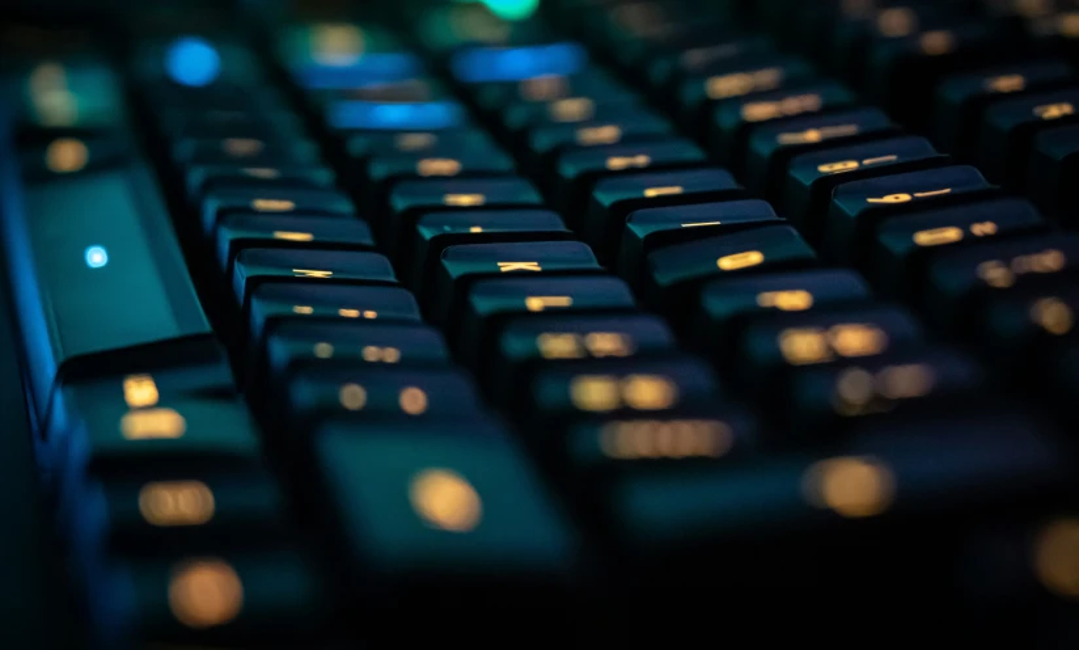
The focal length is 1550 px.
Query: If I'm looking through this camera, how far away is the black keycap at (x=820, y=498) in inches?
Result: 4.3
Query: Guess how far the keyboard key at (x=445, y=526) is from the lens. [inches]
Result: 4.2
